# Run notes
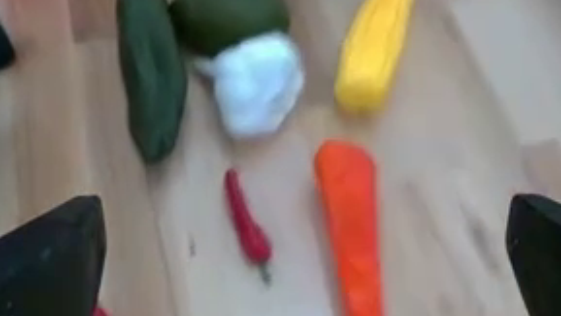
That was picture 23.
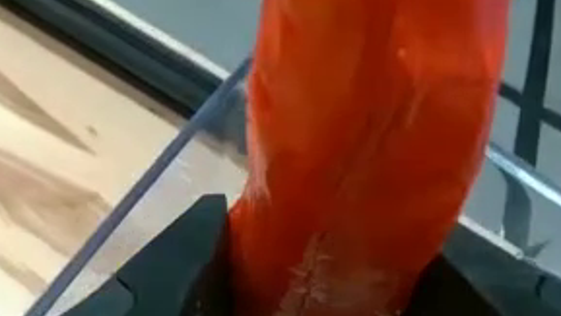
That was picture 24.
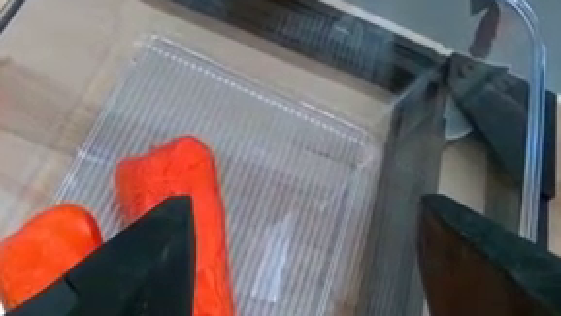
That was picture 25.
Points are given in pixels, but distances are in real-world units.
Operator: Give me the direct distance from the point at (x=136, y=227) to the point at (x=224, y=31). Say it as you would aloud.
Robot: Twenty-two centimetres.
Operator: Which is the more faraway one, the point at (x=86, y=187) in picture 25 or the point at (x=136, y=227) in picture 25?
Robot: The point at (x=86, y=187) in picture 25.
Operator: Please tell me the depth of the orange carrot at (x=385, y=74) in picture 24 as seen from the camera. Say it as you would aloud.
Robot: Seven centimetres.
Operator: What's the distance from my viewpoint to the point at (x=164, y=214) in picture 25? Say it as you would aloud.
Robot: Ten centimetres.
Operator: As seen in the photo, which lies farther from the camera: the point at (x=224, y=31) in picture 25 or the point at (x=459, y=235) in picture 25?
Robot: The point at (x=224, y=31) in picture 25.
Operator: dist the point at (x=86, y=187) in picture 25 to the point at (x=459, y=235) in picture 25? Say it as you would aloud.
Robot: Nineteen centimetres.
